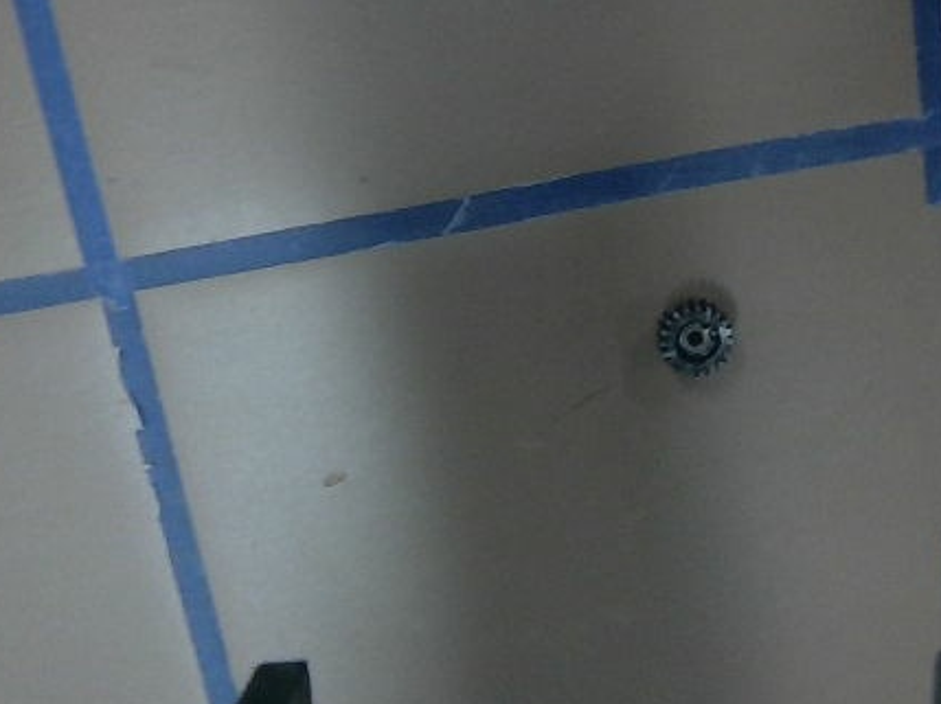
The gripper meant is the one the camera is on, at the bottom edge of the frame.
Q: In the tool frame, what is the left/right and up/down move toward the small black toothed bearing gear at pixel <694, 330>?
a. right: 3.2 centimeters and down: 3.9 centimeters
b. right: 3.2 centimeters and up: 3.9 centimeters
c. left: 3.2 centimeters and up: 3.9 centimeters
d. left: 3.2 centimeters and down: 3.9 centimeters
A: b
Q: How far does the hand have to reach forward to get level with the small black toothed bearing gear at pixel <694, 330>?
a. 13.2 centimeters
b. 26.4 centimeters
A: a
